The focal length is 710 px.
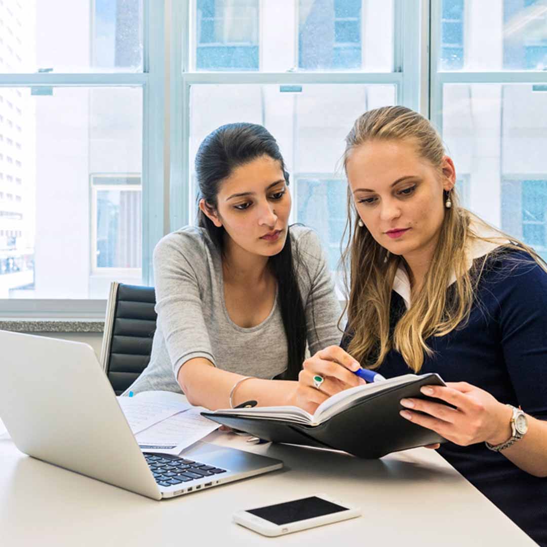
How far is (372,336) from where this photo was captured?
4.57 ft

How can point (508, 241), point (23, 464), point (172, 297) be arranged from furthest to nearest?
point (172, 297) → point (508, 241) → point (23, 464)

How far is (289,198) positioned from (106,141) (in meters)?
1.33

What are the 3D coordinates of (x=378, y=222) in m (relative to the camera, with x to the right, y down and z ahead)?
(0.20, -0.09, 1.31)

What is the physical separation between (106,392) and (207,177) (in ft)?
3.31

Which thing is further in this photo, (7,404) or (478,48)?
(478,48)

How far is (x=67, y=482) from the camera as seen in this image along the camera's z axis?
93cm

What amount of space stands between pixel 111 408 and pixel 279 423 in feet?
0.78

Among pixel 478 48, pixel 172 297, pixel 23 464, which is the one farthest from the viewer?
pixel 478 48

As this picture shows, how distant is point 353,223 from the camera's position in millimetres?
1499

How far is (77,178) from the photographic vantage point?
9.21ft

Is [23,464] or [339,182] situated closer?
[23,464]

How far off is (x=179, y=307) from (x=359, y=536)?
36.5 inches

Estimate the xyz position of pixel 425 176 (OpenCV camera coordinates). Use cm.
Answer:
(28, -18, 130)

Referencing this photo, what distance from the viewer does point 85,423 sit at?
0.88m

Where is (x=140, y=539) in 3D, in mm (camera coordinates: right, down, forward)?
(-135, 269, 716)

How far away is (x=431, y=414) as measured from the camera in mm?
874

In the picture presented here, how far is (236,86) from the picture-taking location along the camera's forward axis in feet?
9.18

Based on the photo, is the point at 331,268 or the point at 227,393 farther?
the point at 331,268

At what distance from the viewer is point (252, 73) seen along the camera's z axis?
2.77 m

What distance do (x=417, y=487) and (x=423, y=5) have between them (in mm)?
2269

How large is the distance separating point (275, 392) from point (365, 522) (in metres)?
0.54

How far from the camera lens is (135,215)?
2818 mm
